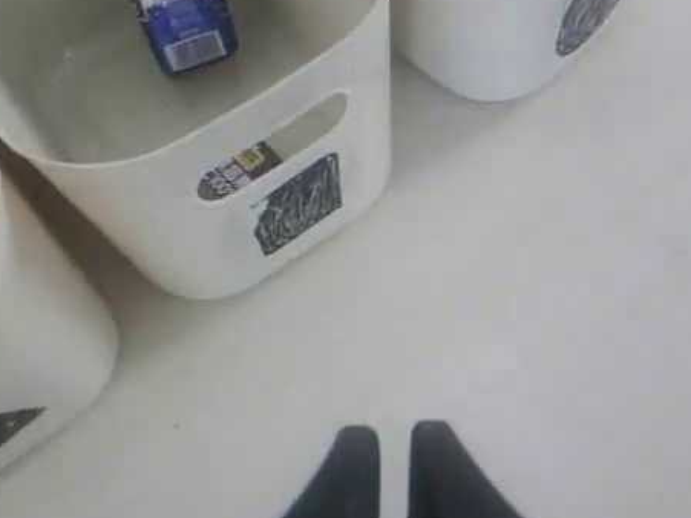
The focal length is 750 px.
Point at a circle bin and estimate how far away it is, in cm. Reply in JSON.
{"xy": [212, 213], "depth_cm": 34.0}
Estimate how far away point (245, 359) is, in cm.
40.0
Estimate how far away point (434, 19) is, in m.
0.415
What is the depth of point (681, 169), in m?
0.431
